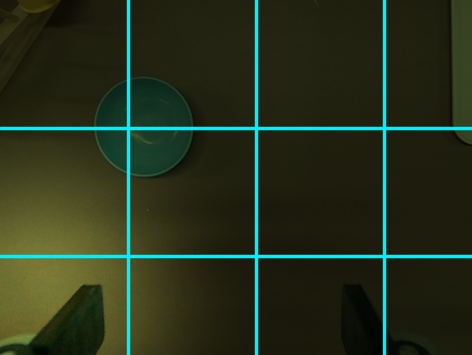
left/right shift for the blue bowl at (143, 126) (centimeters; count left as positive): 14.2
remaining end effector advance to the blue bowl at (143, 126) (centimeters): 41.8
